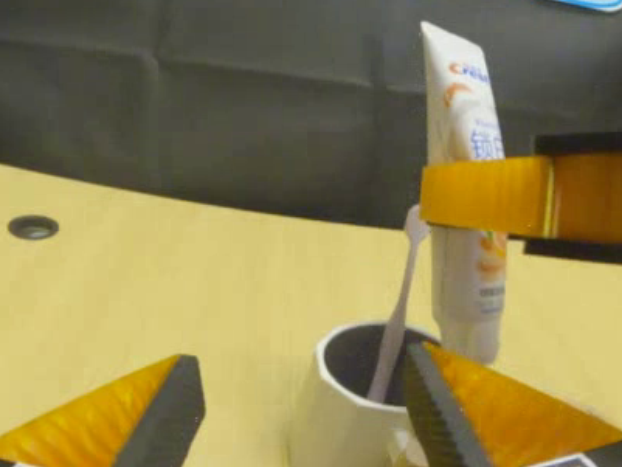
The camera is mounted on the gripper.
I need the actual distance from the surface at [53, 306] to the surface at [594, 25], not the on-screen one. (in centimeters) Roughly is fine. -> roughly 90 centimeters
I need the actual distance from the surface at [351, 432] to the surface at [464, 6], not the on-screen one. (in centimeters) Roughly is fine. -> roughly 70 centimeters
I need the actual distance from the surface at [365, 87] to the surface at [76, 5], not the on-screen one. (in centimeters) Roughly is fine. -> roughly 48 centimeters
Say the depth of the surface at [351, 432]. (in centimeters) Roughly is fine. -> 25 centimeters, roughly.
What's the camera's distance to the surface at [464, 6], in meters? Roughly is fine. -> 0.67 meters from the camera.
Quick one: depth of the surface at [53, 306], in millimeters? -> Around 394 millimeters.
